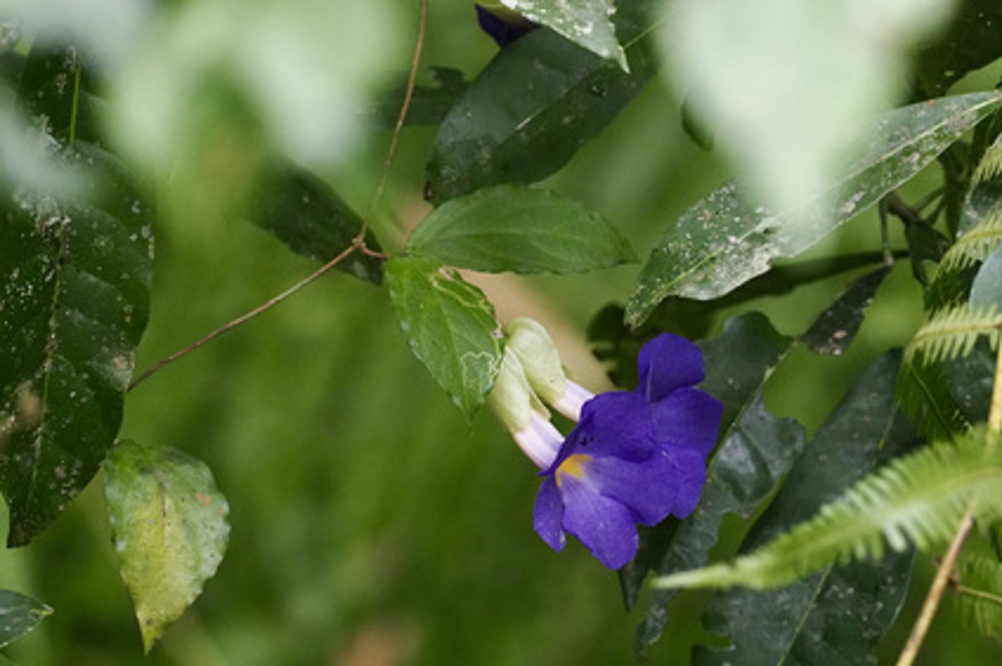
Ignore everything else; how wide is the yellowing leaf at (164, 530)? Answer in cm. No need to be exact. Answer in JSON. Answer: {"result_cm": 3}
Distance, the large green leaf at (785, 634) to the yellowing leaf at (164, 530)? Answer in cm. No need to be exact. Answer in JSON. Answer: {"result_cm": 18}
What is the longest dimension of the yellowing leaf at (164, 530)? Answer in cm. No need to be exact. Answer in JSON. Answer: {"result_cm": 6}
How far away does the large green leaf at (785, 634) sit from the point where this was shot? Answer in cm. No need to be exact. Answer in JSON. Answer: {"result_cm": 61}
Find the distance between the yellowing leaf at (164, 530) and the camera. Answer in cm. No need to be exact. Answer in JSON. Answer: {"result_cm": 59}
